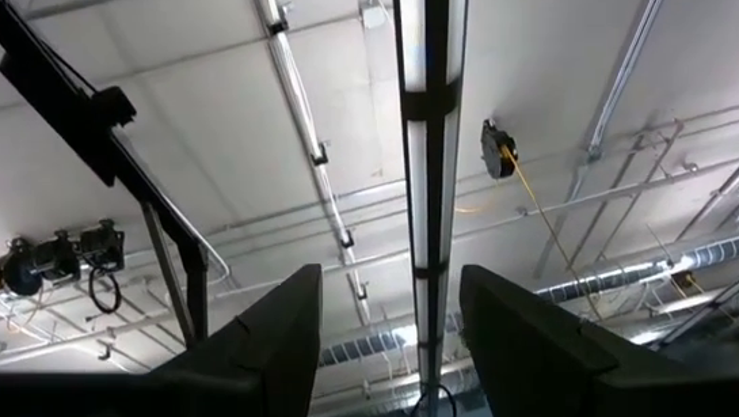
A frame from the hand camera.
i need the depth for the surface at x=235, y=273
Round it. 134 inches
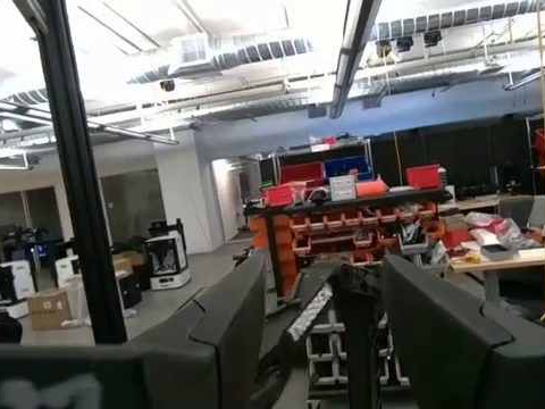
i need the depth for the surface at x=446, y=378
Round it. 3 inches
